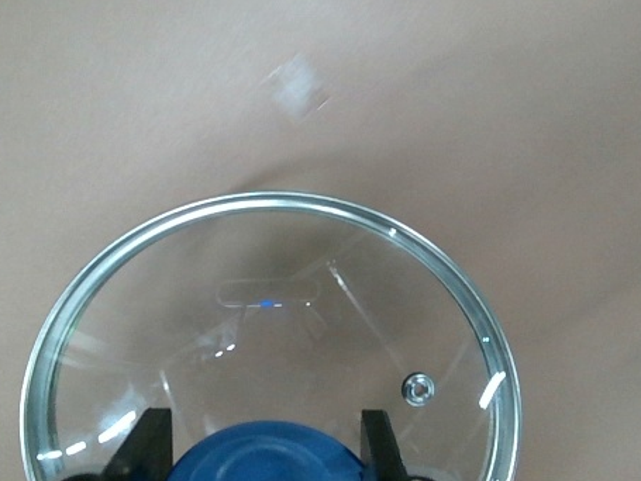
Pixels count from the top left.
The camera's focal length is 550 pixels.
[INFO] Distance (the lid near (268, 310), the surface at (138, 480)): 17.8 centimetres.
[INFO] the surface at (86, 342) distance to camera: 27.5 centimetres.
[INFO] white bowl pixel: Not in frame.
